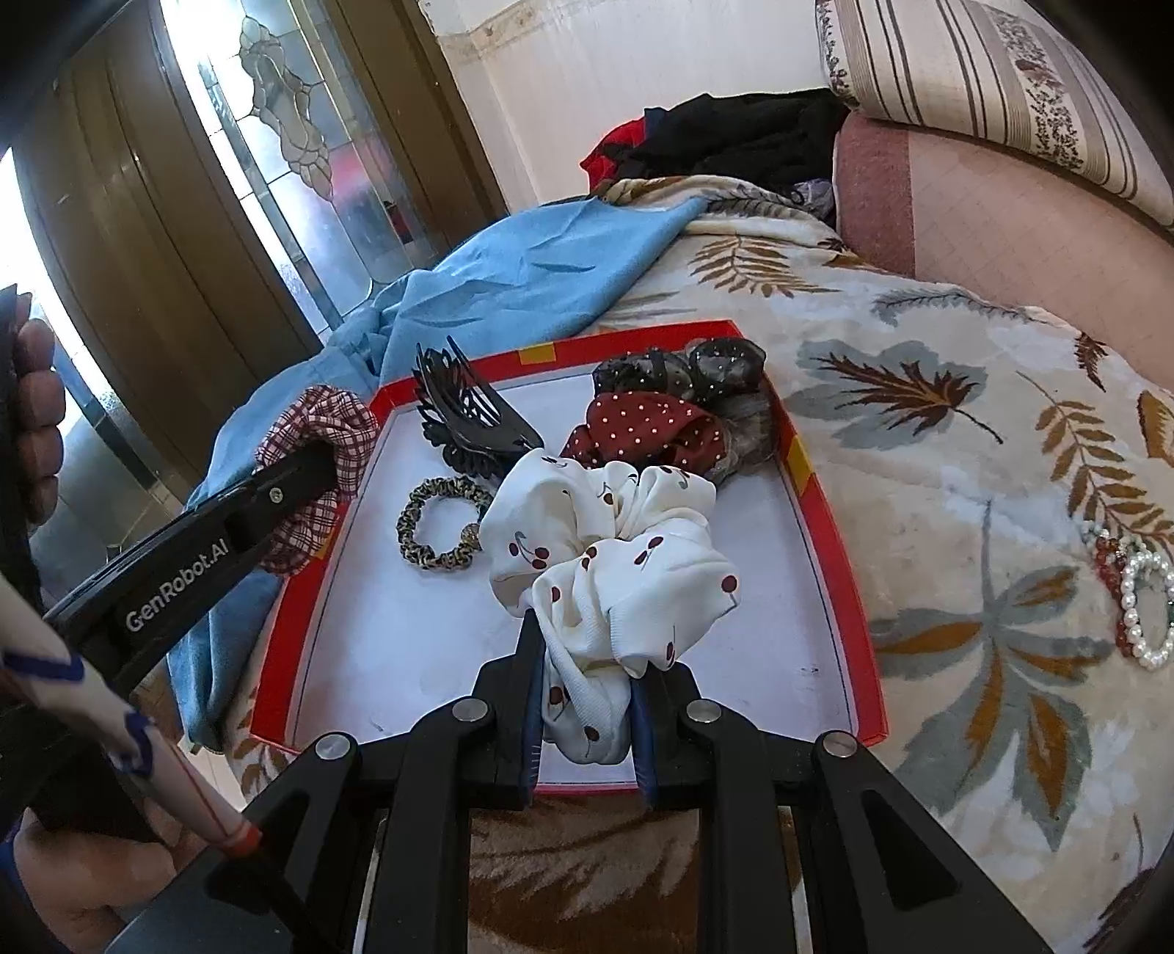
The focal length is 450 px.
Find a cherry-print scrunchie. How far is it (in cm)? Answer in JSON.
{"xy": [621, 574], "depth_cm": 9.1}
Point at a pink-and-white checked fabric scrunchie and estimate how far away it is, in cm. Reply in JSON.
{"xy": [332, 415], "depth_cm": 15.0}
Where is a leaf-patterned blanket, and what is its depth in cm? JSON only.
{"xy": [963, 428], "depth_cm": 19.4}
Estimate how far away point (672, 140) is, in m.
0.53
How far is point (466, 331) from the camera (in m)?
0.39
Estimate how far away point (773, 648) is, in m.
0.16
